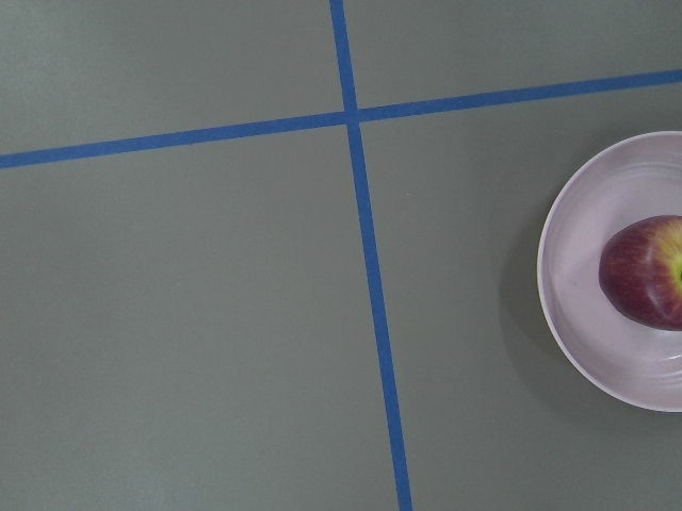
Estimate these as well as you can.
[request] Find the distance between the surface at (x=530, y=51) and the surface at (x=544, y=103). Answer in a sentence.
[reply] The distance separating the surface at (x=530, y=51) and the surface at (x=544, y=103) is roughly 1.6 inches.
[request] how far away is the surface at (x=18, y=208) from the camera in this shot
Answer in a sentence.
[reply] The surface at (x=18, y=208) appears at a camera distance of 14.5 inches.
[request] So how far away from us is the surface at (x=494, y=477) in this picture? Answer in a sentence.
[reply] The z-distance from the camera to the surface at (x=494, y=477) is 14.6 inches.
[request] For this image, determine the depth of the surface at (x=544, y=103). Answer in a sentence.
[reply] Measured from the camera, the surface at (x=544, y=103) is 14.8 inches away.
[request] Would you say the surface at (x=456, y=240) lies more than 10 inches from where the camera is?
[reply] yes
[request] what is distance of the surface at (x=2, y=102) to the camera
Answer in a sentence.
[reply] In this image, the depth of the surface at (x=2, y=102) is roughly 14.5 inches.
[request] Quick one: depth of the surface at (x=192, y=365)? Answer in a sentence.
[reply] The z-distance from the camera to the surface at (x=192, y=365) is 14.5 inches.
